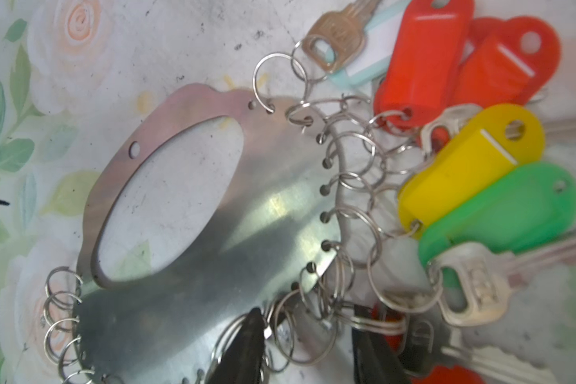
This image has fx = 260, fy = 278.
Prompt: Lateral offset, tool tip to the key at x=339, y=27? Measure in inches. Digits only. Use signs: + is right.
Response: 0.6

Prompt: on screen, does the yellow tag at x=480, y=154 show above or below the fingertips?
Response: above

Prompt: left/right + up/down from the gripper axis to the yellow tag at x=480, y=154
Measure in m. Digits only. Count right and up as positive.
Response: [0.055, 0.055]

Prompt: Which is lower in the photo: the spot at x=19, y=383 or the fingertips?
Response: the spot at x=19, y=383

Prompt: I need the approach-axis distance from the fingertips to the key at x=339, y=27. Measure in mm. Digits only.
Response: 59

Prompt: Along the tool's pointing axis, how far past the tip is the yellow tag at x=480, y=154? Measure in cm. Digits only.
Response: 1.2

